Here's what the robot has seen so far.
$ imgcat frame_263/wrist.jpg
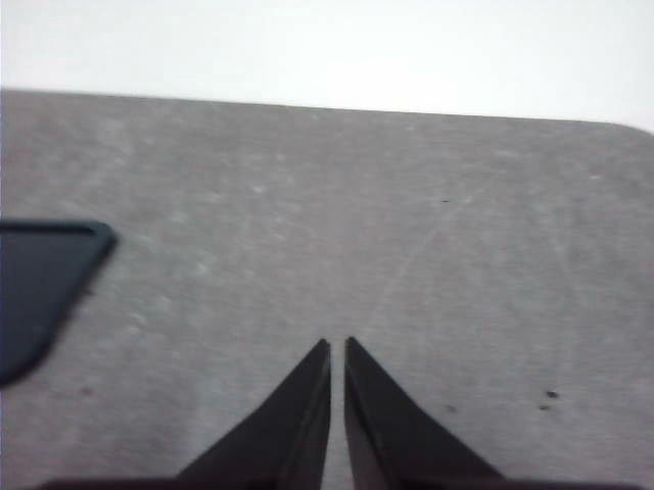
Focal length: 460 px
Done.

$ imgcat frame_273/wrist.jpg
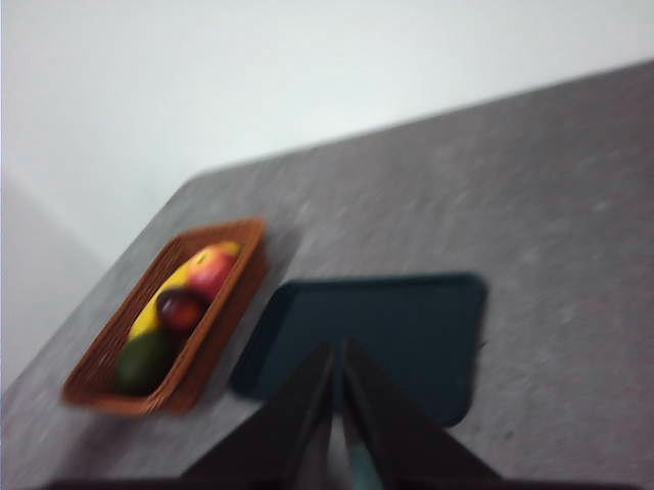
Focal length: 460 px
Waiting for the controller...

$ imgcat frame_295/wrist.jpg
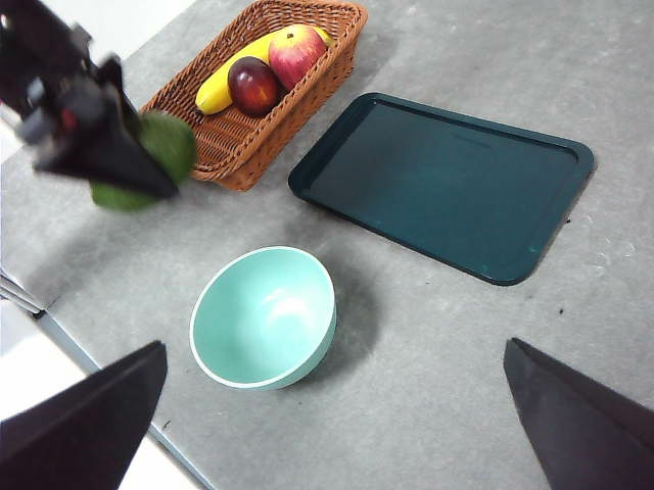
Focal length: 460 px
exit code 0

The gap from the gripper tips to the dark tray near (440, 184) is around 0.35 metres.
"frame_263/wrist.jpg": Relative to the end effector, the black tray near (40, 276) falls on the left.
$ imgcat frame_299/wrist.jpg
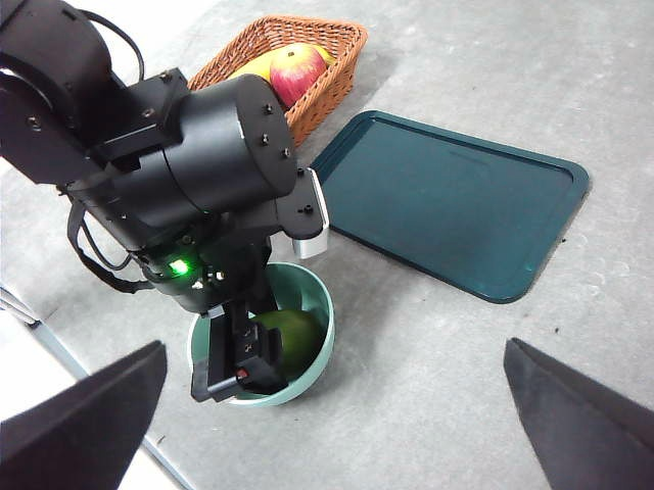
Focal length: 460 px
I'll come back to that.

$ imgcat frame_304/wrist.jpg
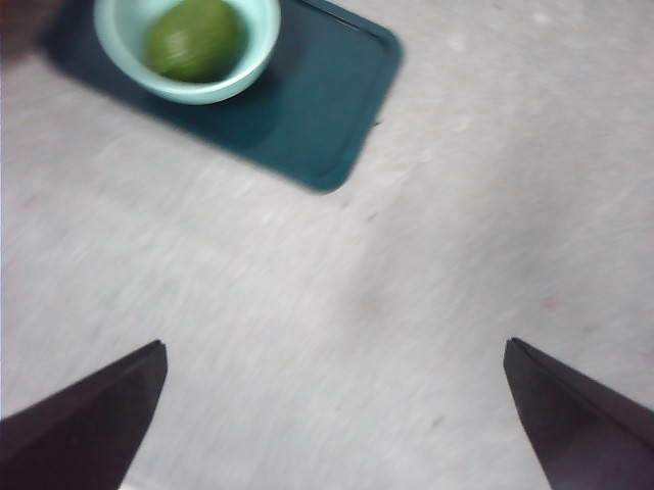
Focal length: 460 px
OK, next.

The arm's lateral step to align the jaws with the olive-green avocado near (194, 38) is 0.10 metres left.
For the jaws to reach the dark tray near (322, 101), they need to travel 0.01 metres left, 0.04 metres up and 0.31 metres forward.
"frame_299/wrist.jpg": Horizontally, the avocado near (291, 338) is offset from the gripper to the left.
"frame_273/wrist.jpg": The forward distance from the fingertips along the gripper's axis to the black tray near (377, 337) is 0.30 metres.
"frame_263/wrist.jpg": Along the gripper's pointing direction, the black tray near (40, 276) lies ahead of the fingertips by 0.19 metres.
